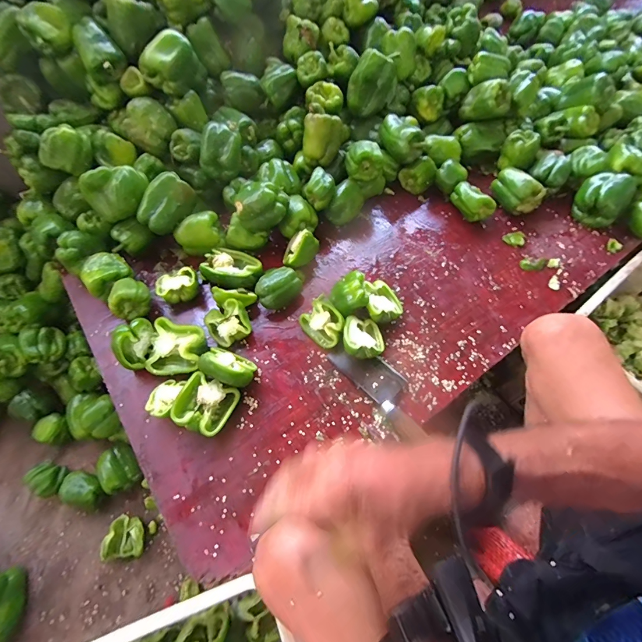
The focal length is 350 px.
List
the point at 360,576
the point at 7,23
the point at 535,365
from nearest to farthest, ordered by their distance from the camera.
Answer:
the point at 360,576 < the point at 535,365 < the point at 7,23

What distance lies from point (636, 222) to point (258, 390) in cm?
86.5

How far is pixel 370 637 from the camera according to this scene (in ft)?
1.127

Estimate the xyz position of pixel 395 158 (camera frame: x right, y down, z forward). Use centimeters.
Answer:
(17.0, -37.3, 79.3)

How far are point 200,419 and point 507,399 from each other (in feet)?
2.336

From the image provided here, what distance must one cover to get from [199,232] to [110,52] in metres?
0.377

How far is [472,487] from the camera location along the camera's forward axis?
27.8 centimetres

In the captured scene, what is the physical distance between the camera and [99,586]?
73.2cm

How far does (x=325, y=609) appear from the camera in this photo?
1.156 ft

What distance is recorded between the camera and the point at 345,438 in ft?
1.759

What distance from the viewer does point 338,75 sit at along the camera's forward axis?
0.841m

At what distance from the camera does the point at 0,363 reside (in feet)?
2.572

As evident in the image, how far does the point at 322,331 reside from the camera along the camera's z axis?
24.36 inches

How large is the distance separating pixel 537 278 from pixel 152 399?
759mm

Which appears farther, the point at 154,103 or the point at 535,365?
the point at 154,103

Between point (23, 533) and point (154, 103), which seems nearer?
point (154, 103)

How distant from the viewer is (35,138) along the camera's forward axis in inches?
26.32

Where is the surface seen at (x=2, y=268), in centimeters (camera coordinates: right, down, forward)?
(-79.7, -13.2, 86.7)

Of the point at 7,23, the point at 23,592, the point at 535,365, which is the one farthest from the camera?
the point at 23,592

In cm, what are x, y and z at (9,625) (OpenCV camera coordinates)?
(-63.7, 62.3, 70.9)

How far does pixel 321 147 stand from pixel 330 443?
595 mm

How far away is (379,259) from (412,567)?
541 mm

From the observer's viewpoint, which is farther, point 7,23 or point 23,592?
point 23,592
